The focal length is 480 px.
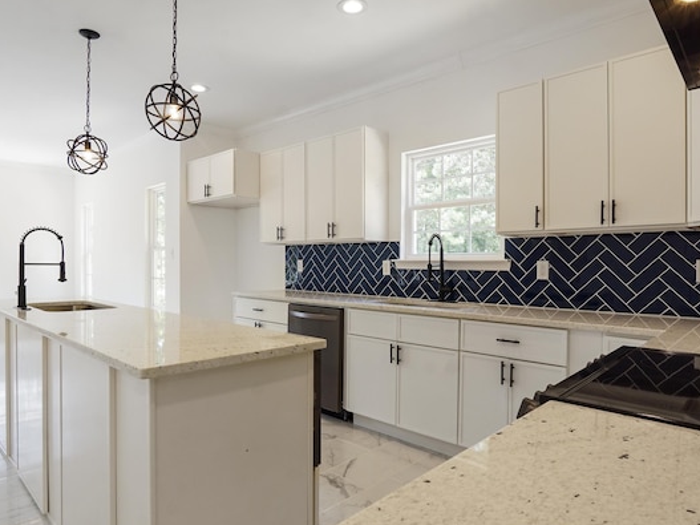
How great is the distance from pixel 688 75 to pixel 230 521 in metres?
1.84

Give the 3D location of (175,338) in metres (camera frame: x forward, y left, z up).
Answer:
(1.79, 0.66, -0.29)

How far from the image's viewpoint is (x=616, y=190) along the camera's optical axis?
8.28ft

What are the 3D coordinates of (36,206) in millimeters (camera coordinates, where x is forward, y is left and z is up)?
(7359, 4842, 859)

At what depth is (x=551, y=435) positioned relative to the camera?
81cm

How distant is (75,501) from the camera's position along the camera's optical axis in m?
1.82

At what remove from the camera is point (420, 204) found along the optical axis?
3856 mm

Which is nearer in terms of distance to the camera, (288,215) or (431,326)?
(431,326)

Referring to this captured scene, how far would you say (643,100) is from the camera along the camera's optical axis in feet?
8.00

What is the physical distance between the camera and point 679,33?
1.06 meters

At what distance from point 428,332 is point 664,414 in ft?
6.77

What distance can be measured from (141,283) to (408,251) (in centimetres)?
373

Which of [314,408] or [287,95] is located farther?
[287,95]

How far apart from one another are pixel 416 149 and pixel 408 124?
231 mm

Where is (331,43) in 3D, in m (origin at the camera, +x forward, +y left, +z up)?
(3.33, 0.13, 1.52)

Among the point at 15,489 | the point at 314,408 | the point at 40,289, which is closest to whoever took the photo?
the point at 314,408

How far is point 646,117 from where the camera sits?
2.43 m

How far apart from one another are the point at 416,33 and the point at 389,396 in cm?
242

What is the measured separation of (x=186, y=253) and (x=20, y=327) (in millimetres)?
2766

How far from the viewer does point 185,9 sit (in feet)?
9.48

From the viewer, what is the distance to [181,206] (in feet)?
17.2

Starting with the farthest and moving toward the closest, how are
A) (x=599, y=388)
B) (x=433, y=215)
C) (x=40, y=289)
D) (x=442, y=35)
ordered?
(x=40, y=289), (x=433, y=215), (x=442, y=35), (x=599, y=388)

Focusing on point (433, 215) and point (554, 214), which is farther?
point (433, 215)
